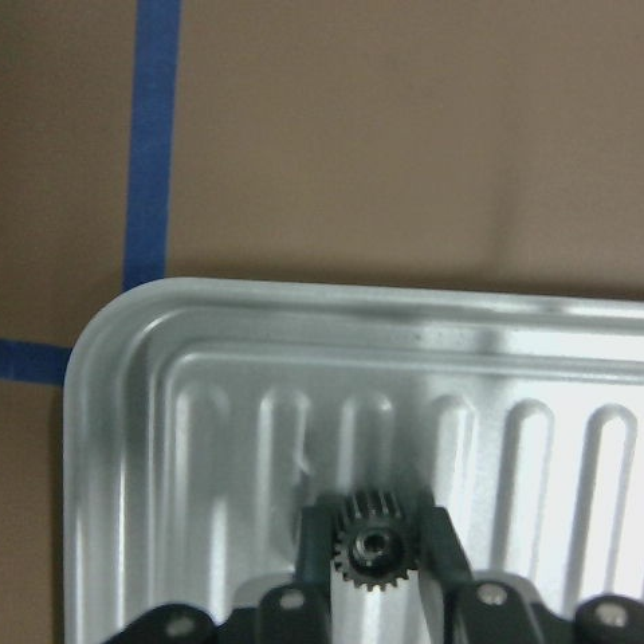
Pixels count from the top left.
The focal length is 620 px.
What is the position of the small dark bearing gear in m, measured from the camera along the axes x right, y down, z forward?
(0.011, 0.054, 0.145)
